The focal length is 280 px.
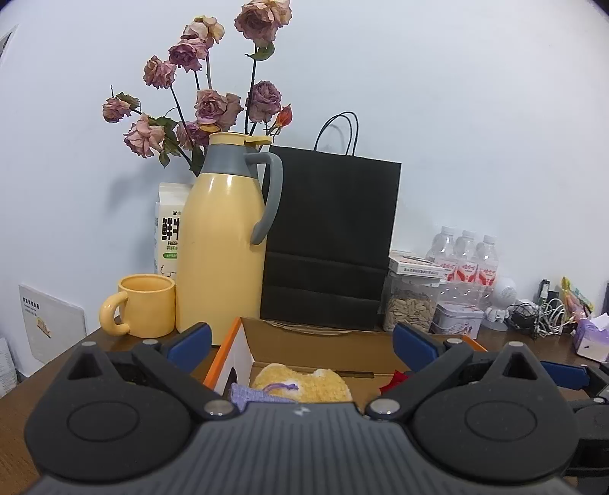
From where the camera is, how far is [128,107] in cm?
43.1

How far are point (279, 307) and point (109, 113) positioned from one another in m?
0.53

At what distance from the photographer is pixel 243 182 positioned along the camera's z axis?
15.20 inches

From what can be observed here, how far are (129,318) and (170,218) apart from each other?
0.18 m

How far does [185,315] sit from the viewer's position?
393 millimetres

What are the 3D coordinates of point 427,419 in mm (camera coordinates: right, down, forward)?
(28, 37, 52)

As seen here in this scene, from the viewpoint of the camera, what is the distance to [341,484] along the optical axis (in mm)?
37

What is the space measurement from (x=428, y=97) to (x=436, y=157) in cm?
15.4

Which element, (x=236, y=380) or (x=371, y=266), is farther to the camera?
(x=371, y=266)

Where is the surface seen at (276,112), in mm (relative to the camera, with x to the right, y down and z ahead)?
(-43, -233, 425)

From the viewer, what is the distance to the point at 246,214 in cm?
38.4

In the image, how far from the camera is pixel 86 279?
664mm

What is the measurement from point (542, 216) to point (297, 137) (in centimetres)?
72.2

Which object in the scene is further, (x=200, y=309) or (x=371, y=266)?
(x=371, y=266)

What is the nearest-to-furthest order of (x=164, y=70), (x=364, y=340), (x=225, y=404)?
(x=225, y=404)
(x=364, y=340)
(x=164, y=70)

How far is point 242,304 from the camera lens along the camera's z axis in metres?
0.40

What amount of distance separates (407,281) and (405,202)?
209 millimetres

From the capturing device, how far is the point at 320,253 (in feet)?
1.72

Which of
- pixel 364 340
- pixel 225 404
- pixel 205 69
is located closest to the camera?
pixel 225 404

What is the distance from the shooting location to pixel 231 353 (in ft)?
0.90

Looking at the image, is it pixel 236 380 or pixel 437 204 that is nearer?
pixel 236 380

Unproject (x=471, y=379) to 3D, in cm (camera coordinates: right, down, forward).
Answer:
(5.9, 4.4, 8.1)

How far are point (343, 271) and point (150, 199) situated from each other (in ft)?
1.62
